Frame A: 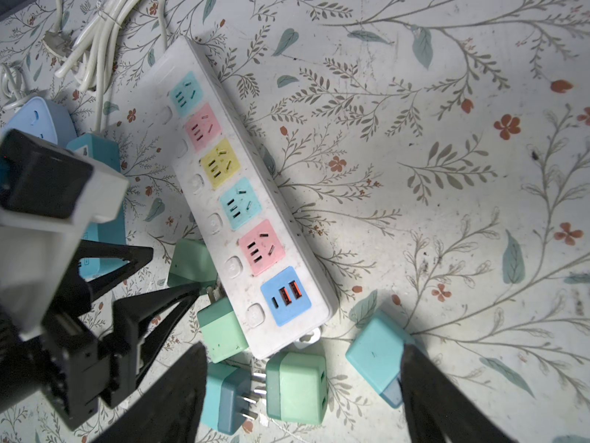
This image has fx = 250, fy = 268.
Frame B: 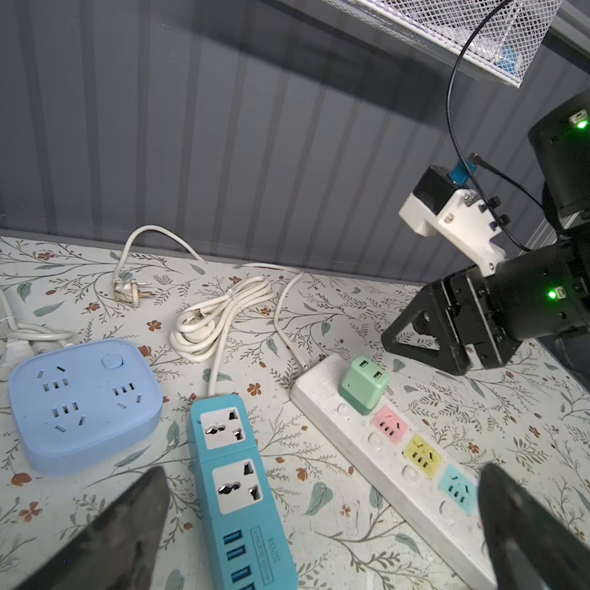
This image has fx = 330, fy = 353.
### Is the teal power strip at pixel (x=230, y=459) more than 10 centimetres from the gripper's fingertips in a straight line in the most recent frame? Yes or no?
Yes.

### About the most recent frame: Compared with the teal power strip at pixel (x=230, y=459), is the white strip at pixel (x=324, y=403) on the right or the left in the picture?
Right.

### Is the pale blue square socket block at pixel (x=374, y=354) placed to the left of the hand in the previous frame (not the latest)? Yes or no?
No.

